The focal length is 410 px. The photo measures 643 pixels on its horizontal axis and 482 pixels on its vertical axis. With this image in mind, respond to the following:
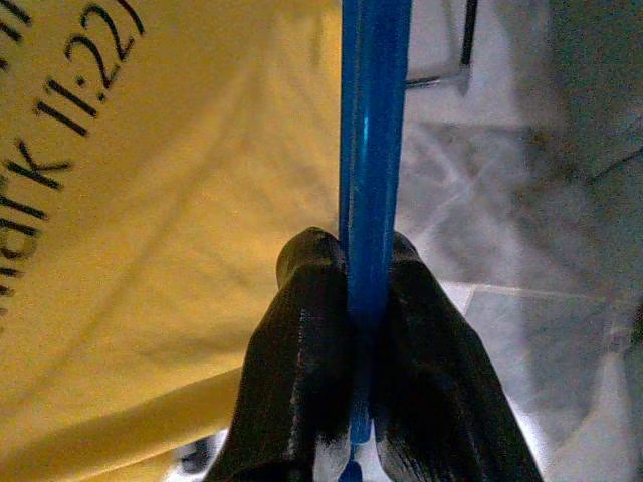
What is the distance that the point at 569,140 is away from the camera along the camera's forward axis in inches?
29.92

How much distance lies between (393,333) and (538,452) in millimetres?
778

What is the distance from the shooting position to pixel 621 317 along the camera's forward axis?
2.174ft

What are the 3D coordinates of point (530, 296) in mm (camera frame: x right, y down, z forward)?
(360, 104, 699)

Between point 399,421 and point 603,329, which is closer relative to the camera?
point 399,421

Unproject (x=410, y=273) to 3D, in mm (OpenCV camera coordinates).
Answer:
(15, 6, 69)

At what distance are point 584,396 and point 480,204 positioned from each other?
1.170 ft

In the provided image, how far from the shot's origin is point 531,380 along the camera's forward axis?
2.228 ft

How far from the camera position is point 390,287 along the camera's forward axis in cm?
6.7

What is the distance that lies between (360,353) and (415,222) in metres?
0.714

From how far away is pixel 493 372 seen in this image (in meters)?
0.061

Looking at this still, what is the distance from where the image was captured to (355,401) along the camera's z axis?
72 millimetres

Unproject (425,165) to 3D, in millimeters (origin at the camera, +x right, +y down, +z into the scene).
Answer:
(197, -135, 774)

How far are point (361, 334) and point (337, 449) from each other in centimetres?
1.8

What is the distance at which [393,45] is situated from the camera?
0.190 feet

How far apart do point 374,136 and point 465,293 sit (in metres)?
0.718

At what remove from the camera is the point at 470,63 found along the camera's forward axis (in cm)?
78.8

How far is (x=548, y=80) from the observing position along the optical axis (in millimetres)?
788

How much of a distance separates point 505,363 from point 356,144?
741 mm

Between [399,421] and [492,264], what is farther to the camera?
[492,264]

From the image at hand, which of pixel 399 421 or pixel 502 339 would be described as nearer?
pixel 399 421
